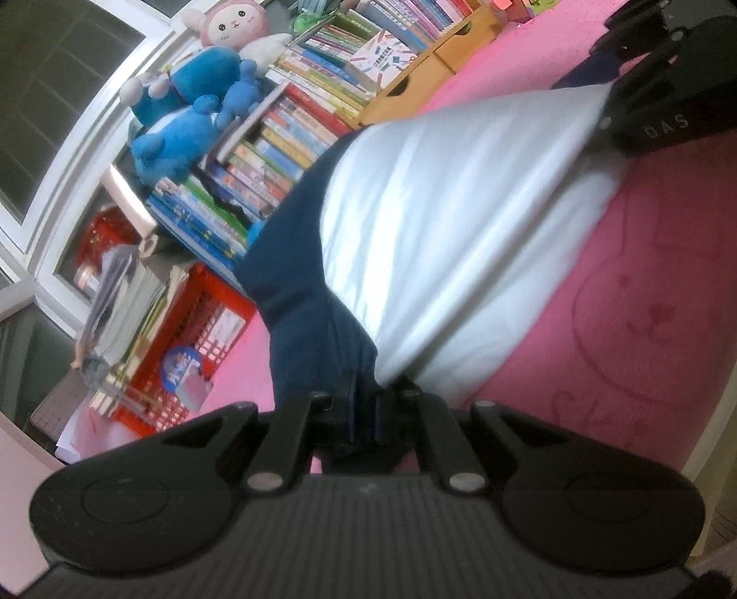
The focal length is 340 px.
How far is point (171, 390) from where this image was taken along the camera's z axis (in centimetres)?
54.5

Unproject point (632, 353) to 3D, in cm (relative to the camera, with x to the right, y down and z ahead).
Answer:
(8.7, 1.8, 8.7)

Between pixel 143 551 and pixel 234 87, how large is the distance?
0.694 meters

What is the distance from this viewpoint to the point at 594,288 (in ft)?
0.373

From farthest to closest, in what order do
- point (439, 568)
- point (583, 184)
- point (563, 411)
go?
1. point (583, 184)
2. point (563, 411)
3. point (439, 568)

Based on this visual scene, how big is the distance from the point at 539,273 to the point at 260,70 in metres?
0.674

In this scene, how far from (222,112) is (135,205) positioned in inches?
9.28

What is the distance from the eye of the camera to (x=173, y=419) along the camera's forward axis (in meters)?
0.552

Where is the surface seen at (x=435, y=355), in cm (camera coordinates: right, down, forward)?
(2.8, 2.4, 13.8)

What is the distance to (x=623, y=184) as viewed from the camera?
124mm

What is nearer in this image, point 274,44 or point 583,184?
point 583,184

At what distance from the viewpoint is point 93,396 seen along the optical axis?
0.485 metres

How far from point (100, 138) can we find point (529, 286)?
0.895 metres

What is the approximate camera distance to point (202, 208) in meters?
0.531

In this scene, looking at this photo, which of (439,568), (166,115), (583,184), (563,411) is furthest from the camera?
(166,115)

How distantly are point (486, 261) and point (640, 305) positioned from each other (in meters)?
0.065

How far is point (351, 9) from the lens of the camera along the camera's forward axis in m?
0.543

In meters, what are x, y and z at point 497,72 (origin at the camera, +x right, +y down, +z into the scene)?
(0.193, -0.332, 0.400)

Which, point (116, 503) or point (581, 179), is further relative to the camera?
point (581, 179)

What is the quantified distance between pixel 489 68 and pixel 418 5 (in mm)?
315

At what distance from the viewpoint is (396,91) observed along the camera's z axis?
1.869 ft

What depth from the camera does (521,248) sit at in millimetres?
132
